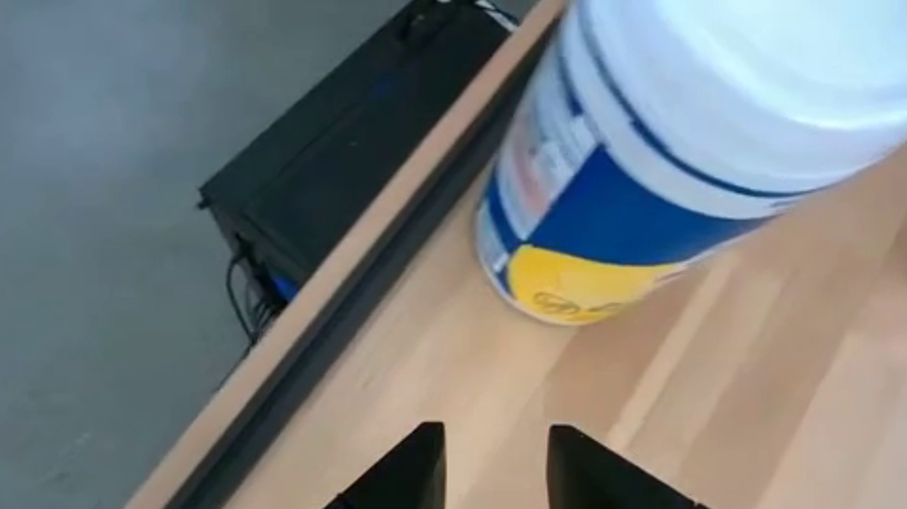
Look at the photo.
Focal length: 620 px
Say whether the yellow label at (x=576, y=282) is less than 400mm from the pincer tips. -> yep
